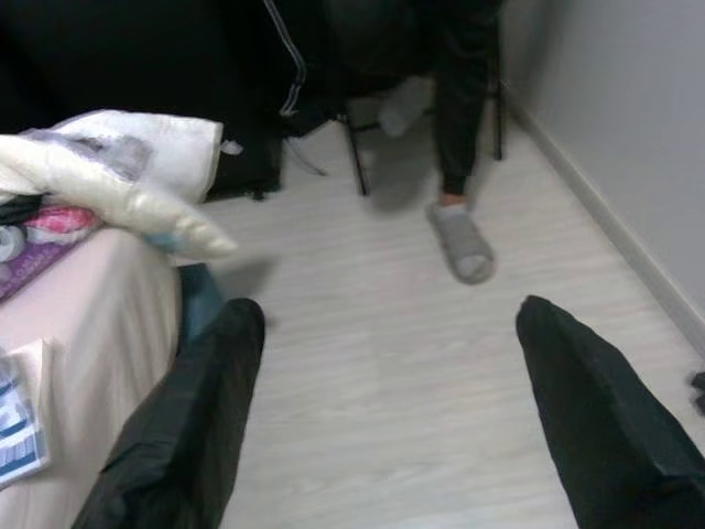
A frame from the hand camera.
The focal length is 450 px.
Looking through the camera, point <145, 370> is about 593 mm away.
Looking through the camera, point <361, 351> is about 922 mm away.
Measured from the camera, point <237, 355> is 82 mm away.
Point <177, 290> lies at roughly 810 mm from the camera.
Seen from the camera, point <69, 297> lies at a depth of 554 mm.
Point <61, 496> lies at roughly 426 mm from the camera.
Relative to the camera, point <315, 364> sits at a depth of 920 mm.
